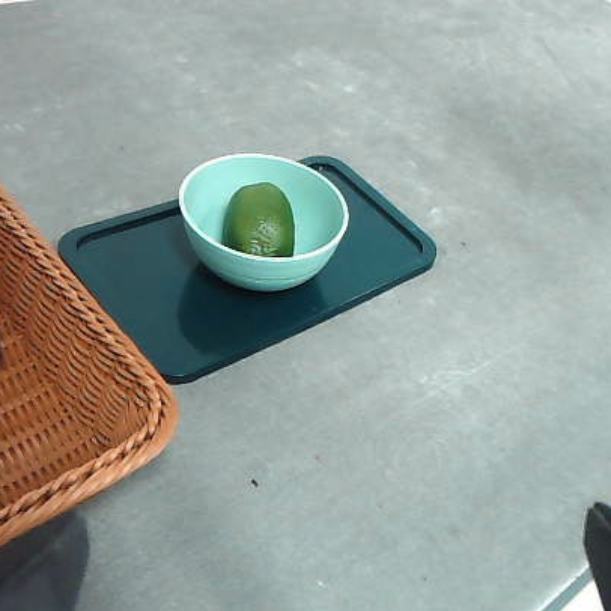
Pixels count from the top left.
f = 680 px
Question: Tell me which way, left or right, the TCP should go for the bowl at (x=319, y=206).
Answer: left

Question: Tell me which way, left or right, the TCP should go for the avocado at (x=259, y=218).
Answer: left

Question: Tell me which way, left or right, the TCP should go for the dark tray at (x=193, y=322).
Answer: left

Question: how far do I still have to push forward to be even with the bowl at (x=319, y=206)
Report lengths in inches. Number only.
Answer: 16.6

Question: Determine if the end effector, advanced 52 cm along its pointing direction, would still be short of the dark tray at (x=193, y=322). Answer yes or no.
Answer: no

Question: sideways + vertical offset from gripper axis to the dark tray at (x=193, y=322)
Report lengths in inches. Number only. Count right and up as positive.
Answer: [-4.0, -2.7]

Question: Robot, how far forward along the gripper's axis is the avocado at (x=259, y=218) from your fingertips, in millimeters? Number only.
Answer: 390

